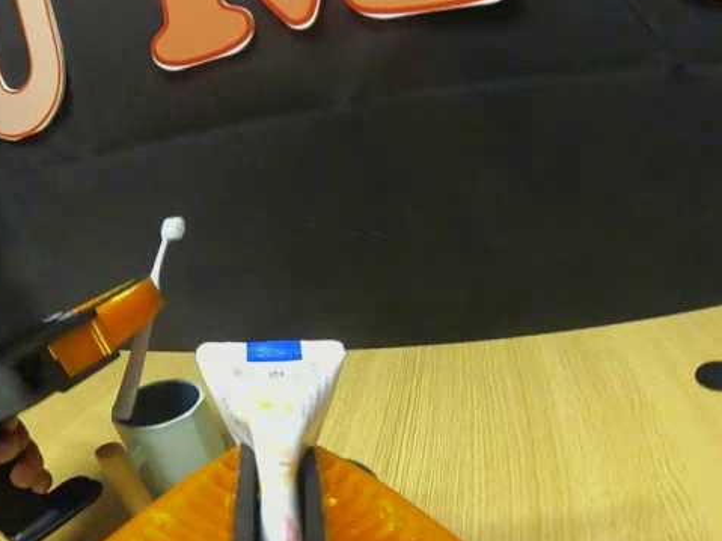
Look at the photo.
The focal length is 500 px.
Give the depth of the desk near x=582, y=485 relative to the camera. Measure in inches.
Looks like 11.4 in.
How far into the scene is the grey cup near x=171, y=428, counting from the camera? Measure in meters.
0.293 m, roughly.
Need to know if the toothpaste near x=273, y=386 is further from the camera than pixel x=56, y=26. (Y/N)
N
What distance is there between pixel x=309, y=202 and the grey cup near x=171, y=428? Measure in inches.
Estimated: 10.8 in.
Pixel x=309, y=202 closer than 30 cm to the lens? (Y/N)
N
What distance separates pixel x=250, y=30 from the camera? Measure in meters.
The camera is 0.381 m from pixel x=250, y=30.
